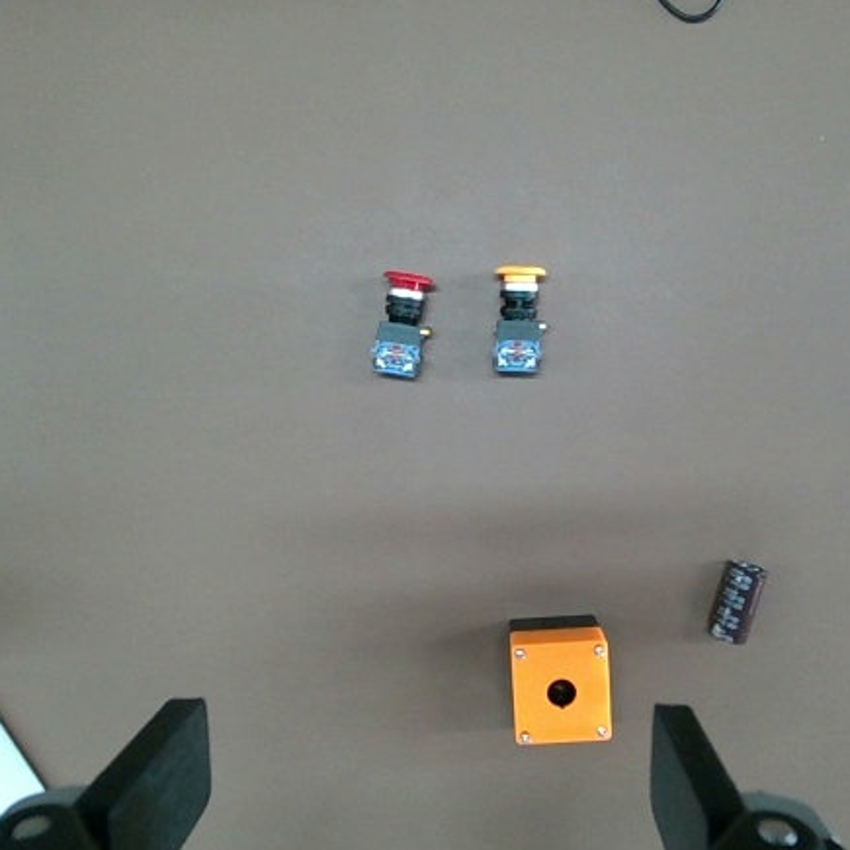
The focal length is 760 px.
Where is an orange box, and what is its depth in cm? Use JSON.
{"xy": [557, 655], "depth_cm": 56.4}
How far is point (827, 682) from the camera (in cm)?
62.6
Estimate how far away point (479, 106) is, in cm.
58.1
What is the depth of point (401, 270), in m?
0.59
